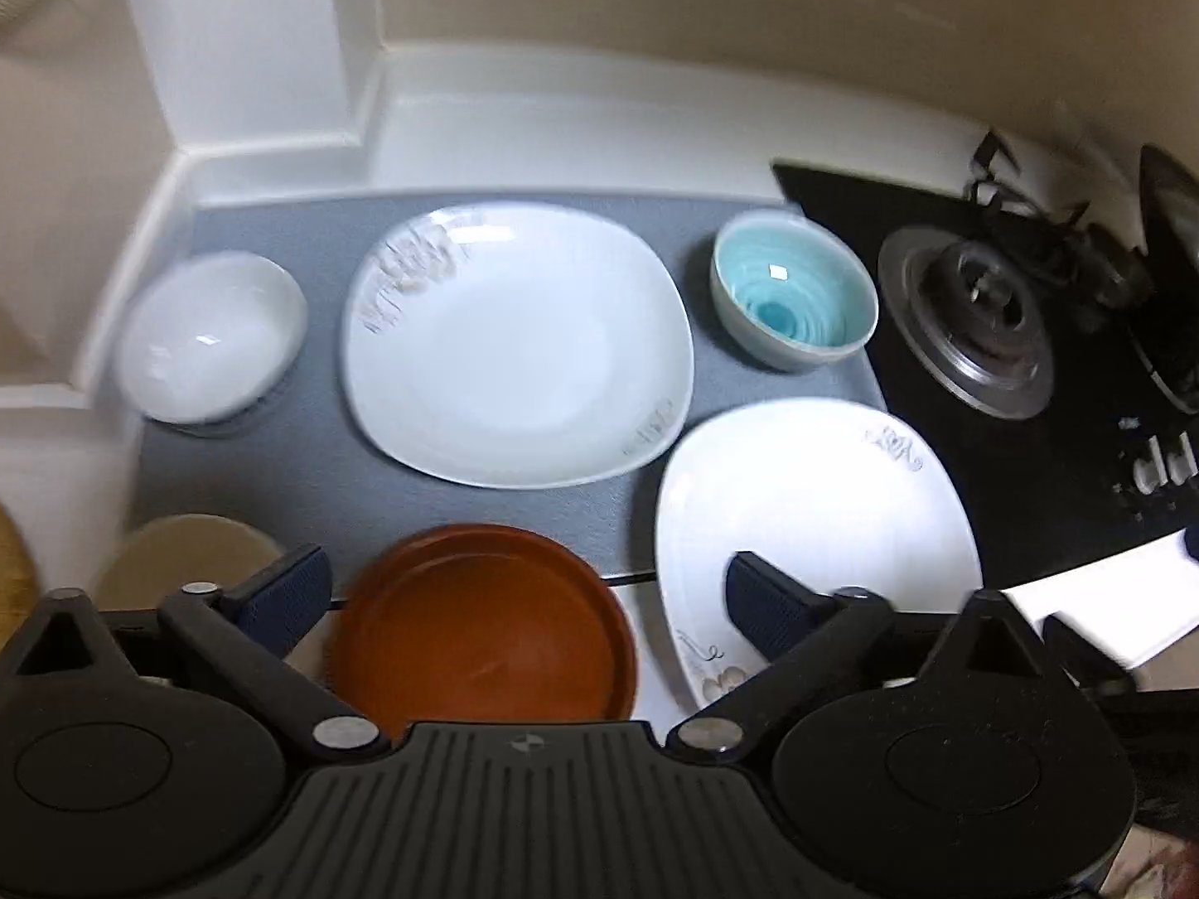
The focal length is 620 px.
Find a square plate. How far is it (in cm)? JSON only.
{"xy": [520, 350], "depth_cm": 37.5}
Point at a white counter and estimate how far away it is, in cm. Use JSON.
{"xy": [537, 127], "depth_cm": 50.5}
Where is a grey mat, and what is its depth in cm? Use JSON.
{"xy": [305, 483], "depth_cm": 32.8}
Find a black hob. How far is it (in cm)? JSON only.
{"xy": [1034, 450], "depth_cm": 37.0}
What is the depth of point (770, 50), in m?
0.491
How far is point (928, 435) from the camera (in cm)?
37.0
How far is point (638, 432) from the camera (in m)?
0.336
